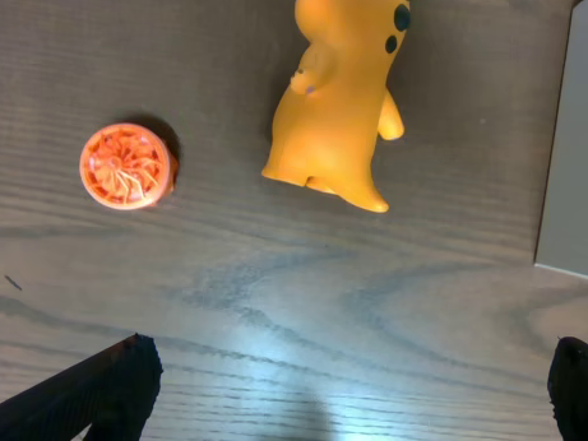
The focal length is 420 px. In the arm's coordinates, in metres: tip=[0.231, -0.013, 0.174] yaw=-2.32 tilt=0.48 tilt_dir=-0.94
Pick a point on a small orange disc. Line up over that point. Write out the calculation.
Small orange disc: pixel (129, 165)
Going straight down, the gripper lands at: (321, 266)
Gap right in the image ≈ -0.115 m
Gap up in the image ≈ 0.064 m
Image right, in the arm's axes = (cos(yaw), sin(yaw)) = (cos(-2.32), sin(-2.32)) = (-0.681, -0.732)
Image up, in the arm's axes = (-sin(yaw), cos(yaw)) = (0.732, -0.681)
Move = gap right × image right + gap up × image up = -0.115 × (-0.681, -0.732) + 0.064 × (0.732, -0.681) = (0.125, 0.041) m
Goal = tip + move = (0.231, -0.013) + (0.125, 0.041) = (0.356, 0.028) m
Distance to move = √(0.125² + 0.041²) = 0.132 m
Lined up already (within 0.02 m)? 0.132 ≥ 0.02, so no
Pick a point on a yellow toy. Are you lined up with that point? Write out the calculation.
Yellow toy: pixel (352, 14)
Going straight down, the gripper lands at: (321, 266)
Gap right in the image ≈ 0.014 m
Gap up in the image ≈ 0.140 m
Image right, in the arm's axes = (cos(yaw), sin(yaw)) = (cos(-2.32), sin(-2.32)) = (-0.681, -0.732)
Image up, in the arm's axes = (-sin(yaw), cos(yaw)) = (0.732, -0.681)
Move = gap right × image right + gap up × image up = 0.014 × (-0.681, -0.732) + 0.140 × (0.732, -0.681) = (0.093, -0.106) m
Goal = tip + move = (0.231, -0.013) + (0.093, -0.106) = (0.324, -0.119) m
Distance to move = √(0.093² + (-0.106)²) = 0.141 m
Lined up (within 0.02 m)? 0.141 ≥ 0.02, so no
